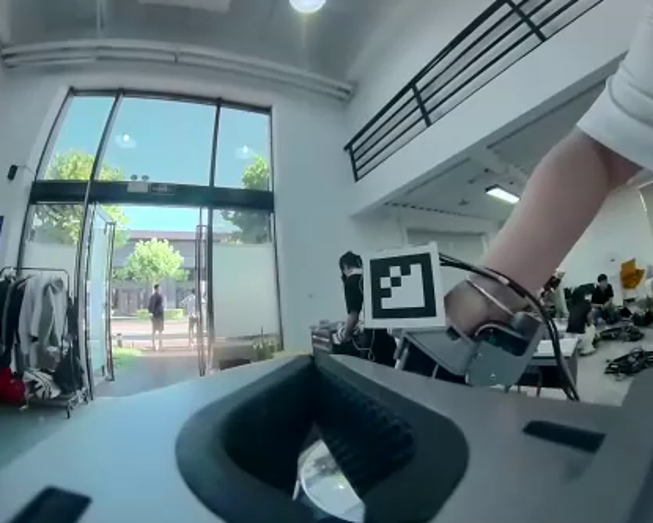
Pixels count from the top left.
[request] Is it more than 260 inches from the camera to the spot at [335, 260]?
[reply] No.
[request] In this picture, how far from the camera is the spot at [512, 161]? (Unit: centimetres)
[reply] About 302.4 centimetres.
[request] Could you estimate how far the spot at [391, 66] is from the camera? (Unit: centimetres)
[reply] About 323.4 centimetres.
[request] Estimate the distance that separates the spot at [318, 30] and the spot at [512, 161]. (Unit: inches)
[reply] About 163.4 inches.
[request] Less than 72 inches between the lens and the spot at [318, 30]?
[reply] No.
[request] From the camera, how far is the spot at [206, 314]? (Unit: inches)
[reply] About 120.3 inches.
